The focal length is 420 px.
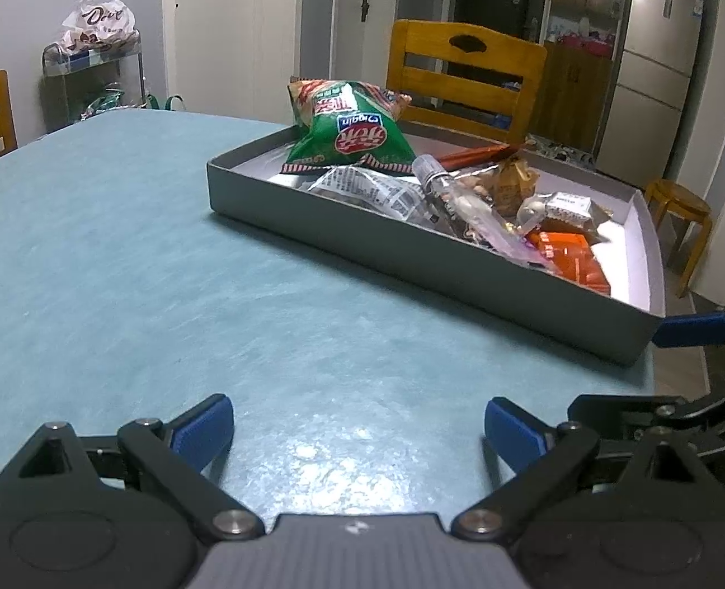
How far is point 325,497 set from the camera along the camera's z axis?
0.136m

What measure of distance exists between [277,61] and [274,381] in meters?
2.412

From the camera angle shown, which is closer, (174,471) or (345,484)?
(174,471)

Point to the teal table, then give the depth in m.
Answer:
(96, 262), 0.235 m

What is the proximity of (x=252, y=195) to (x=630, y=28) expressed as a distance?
10.879 ft

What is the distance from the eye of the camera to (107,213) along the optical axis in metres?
0.286

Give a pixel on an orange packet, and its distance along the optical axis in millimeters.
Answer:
(569, 257), 232 millimeters

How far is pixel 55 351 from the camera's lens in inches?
6.82

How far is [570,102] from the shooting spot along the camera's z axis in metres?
2.770

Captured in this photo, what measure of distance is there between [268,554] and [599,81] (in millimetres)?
3558

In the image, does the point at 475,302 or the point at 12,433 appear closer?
the point at 12,433

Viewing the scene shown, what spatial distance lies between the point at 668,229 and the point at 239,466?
9.473ft

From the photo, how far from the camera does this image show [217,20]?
168.2 centimetres

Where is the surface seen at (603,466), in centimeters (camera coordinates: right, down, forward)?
(6.0, 4.2, 8.4)

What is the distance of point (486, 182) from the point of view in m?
0.290

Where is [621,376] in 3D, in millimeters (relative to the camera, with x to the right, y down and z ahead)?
(141, 44, 191)

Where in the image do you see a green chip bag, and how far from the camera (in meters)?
(353,136), 0.289 meters

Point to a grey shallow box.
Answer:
(404,257)

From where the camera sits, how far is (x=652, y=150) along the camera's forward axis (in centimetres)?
244.8

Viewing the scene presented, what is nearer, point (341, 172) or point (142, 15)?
point (341, 172)

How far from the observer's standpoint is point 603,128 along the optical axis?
262.1 cm
